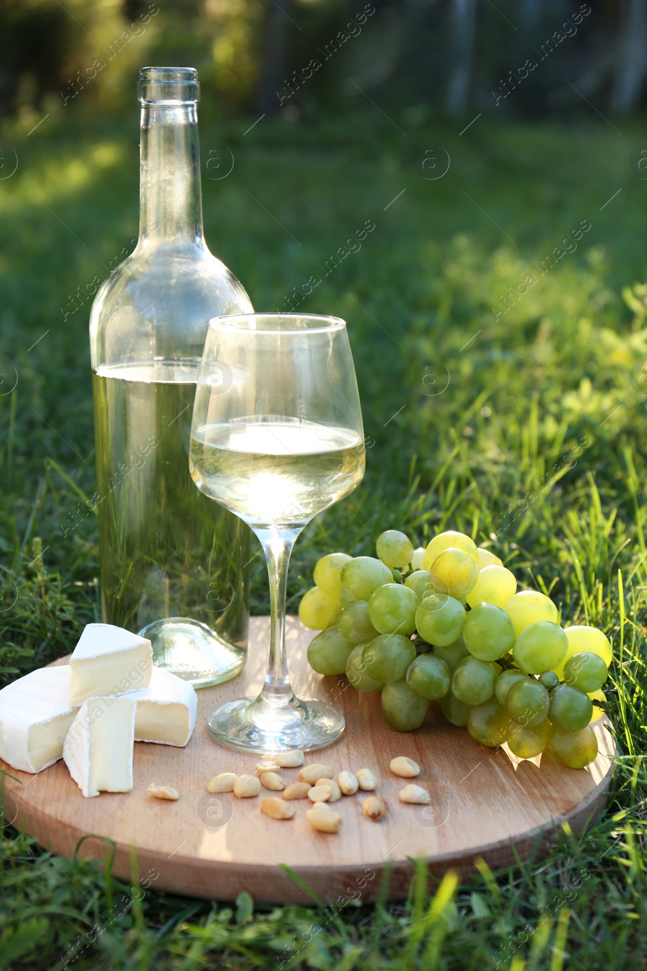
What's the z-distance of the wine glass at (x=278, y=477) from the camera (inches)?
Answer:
24.3 inches
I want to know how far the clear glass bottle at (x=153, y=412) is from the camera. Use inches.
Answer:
27.7 inches
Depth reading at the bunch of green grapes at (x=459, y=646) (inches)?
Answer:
26.4 inches
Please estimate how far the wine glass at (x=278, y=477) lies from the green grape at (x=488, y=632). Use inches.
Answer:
4.7 inches
